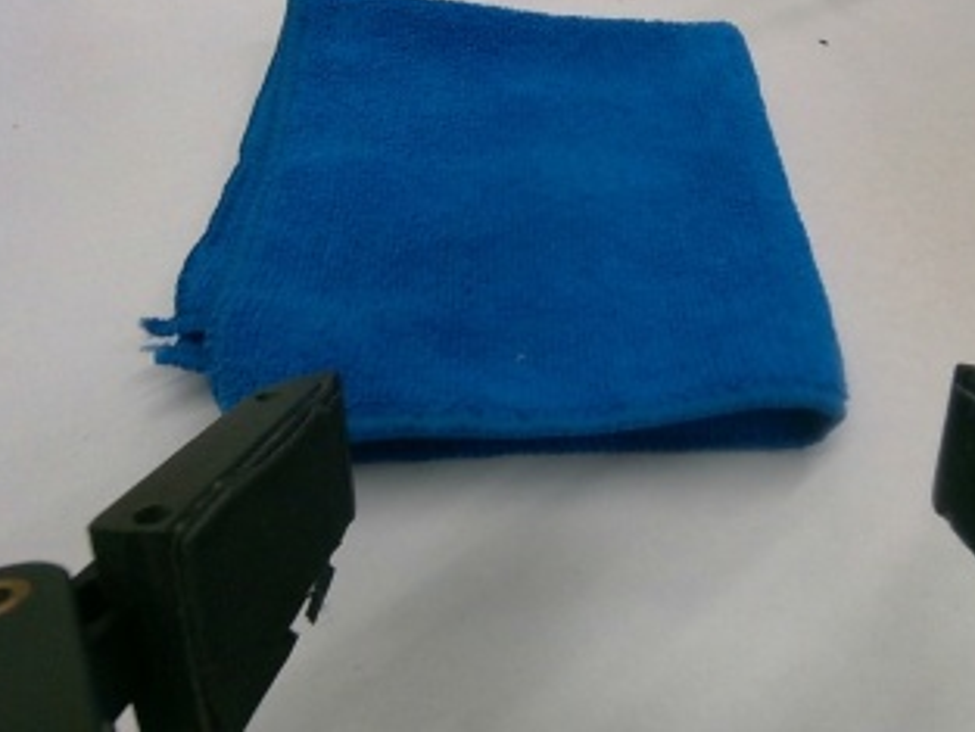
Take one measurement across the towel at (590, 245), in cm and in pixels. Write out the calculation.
Real span ≈ 15.6 cm
Opposite edges: (215, 209), (813, 267)
Span in pixels = √((813 − 215)² + (267 − 209)²) = 601 px
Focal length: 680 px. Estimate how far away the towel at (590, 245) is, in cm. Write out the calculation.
Depth = focal length × real span ÷ span in pixels = 680 × 15.6 ÷ 601 = 17.7 cm
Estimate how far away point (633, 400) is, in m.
0.149
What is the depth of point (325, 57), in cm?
20.4
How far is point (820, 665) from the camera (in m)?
0.141
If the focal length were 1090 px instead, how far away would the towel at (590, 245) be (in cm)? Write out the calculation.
Depth = focal length × real span ÷ span in pixels = 1090 × 15.6 ÷ 601 = 28.3 cm
